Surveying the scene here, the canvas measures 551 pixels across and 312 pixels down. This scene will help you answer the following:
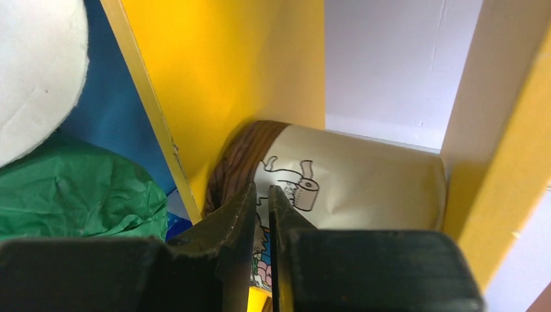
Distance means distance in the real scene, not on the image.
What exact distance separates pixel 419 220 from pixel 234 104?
0.384 ft

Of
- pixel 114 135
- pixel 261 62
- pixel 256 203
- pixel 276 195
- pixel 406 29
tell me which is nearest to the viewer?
pixel 276 195

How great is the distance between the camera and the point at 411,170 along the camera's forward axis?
0.128 metres

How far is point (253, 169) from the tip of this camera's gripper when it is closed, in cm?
1.1

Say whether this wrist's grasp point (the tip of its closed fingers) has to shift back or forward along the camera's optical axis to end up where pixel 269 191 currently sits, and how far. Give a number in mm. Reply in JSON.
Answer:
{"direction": "back", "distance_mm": 18}

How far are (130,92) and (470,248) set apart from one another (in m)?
0.267

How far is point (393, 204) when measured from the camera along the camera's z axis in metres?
0.122

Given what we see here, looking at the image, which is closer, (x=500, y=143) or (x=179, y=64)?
(x=500, y=143)

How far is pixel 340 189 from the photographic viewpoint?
13.1 centimetres

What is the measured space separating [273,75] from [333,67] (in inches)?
11.42

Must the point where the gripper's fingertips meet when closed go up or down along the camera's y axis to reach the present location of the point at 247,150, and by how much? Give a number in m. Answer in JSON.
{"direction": "up", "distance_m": 0.020}

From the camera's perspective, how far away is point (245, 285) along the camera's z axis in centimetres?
11.6

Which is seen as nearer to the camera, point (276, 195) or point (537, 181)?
point (537, 181)

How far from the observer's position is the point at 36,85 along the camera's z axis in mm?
106

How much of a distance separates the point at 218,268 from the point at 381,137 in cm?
55.1

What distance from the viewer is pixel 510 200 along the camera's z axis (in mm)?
69

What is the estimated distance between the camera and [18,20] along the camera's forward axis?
98mm

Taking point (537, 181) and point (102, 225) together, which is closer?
point (537, 181)

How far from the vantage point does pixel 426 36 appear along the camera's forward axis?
371 millimetres

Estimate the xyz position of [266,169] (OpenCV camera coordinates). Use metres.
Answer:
(-0.003, 0.008, 0.147)

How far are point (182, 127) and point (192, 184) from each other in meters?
0.034

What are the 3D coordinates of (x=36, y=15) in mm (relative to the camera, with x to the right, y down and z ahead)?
(-87, -51, 102)

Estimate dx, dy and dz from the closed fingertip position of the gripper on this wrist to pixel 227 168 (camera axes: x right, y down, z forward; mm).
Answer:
(-21, -10, 13)

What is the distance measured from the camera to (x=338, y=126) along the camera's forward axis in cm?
57.2

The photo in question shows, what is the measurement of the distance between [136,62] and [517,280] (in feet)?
1.420

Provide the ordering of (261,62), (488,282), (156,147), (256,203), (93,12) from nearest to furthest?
(488,282) → (256,203) → (261,62) → (93,12) → (156,147)

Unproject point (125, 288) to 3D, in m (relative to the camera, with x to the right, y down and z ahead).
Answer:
(-0.017, 0.015, 0.032)
